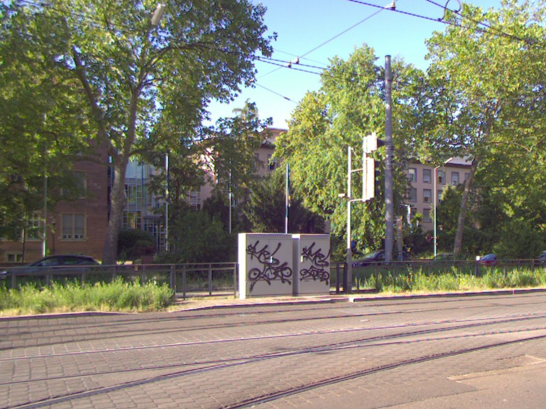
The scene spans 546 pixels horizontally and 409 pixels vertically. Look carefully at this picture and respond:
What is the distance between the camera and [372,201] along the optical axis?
4913 cm

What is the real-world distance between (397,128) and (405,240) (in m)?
25.5

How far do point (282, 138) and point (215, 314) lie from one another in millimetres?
62415

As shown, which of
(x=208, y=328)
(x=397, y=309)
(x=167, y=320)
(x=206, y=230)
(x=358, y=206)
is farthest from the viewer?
(x=358, y=206)

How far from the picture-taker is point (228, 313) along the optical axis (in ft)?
36.7

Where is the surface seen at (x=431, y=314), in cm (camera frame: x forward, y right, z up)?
(1048, 322, -214)

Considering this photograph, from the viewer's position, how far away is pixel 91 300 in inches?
465

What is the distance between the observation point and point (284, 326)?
9.08m

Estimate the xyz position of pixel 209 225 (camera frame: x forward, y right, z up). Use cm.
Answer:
(2388, -279, -93)

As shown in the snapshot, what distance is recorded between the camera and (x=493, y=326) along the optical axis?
8.87 m

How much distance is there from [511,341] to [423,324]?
1.75 m

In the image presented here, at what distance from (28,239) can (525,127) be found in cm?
4585

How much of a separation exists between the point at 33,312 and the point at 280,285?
6176mm

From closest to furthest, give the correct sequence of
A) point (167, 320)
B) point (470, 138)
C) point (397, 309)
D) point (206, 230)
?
1. point (167, 320)
2. point (397, 309)
3. point (206, 230)
4. point (470, 138)

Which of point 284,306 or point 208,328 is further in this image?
point 284,306

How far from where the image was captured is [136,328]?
9.33 metres

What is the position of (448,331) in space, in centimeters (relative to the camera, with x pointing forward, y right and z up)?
(850, 291, -201)

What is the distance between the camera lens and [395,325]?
9.32m

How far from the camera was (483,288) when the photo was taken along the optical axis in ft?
51.6

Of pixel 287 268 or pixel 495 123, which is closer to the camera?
pixel 287 268

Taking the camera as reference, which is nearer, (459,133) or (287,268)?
(287,268)

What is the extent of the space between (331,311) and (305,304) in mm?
1332

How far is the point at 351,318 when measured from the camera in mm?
10120
